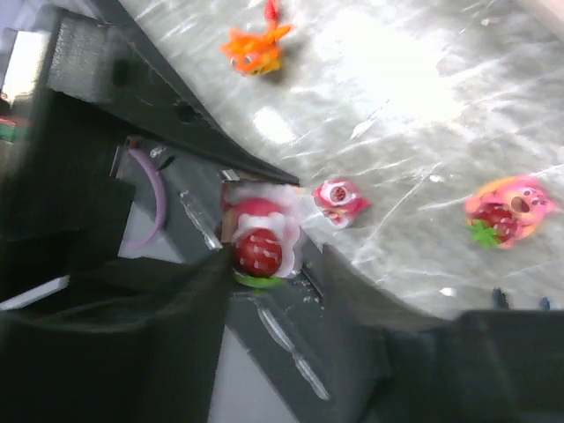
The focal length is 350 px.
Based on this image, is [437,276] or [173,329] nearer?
[173,329]

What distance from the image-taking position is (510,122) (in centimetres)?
29.7

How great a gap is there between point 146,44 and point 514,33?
42.2 cm

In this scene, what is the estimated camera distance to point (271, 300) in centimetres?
39.7

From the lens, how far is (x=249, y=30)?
1.295 feet

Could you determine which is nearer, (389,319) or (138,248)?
(389,319)

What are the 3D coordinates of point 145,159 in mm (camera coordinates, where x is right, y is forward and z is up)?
(-187, 454, 66)

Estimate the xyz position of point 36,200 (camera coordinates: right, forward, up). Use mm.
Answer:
(-70, 96, 3)

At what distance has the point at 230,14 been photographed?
0.404 m

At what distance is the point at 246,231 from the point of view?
147 millimetres

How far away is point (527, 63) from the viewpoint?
0.950 feet

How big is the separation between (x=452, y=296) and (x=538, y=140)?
0.507 ft

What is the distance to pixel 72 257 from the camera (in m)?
0.131

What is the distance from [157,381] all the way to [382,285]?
30.6 cm

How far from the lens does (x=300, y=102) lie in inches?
14.73

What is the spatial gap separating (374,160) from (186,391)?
29.6cm

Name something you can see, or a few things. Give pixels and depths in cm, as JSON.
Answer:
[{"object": "orange spiky creature", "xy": [256, 48], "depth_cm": 33.6}]

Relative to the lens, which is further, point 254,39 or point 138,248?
point 138,248
